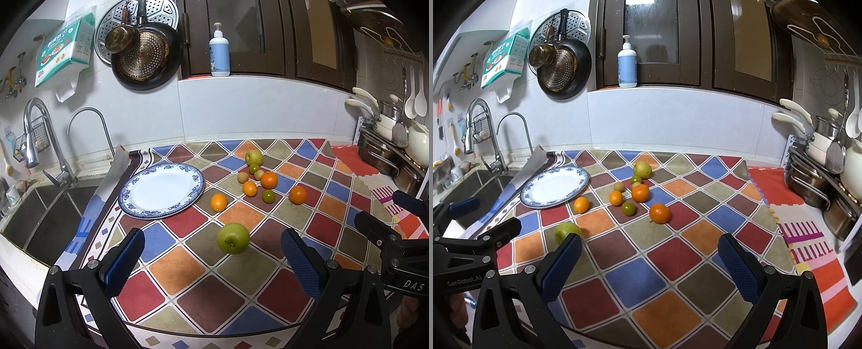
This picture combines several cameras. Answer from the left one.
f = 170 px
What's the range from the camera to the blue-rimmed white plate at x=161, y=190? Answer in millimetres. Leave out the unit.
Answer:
392
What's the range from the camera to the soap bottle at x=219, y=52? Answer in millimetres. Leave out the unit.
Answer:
374
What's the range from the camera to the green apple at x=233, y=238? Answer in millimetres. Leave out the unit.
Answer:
224
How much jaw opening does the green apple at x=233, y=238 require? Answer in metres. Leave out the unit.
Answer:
0.049
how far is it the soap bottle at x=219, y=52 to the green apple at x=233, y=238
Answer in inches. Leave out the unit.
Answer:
19.1
